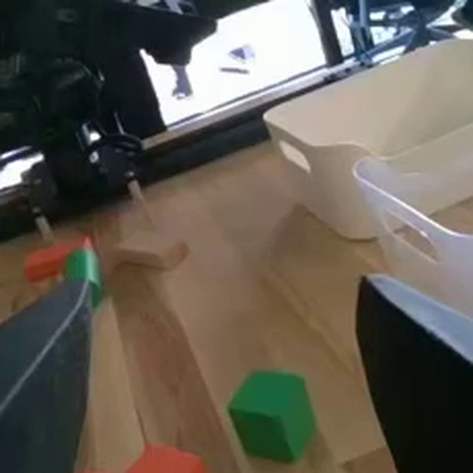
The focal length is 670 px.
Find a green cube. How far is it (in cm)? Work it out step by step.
Position in the image: (272, 416)
Opposite edges: (271, 371), (271, 459)
Size in the image = 459 - 371 = 88 px
Actual size ≈ 4.2 cm
Distance = focal length × actual size / size in the image = 670 × 4.2 / 88 = 32.0 cm
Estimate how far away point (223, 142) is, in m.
0.764
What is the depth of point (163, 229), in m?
0.629
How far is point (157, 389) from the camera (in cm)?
41.0
